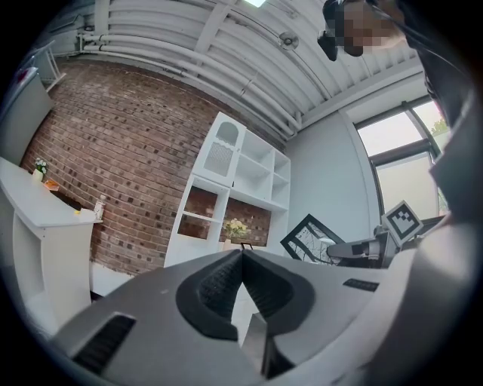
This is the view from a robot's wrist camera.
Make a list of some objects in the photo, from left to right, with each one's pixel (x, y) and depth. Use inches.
- white flower vase: [227, 244]; 33.8 in
- white shelf cabinet: [233, 161]; 34.0 in
- yellow flower bouquet: [235, 228]; 36.0 in
- black picture frame: [309, 219]; 10.2 in

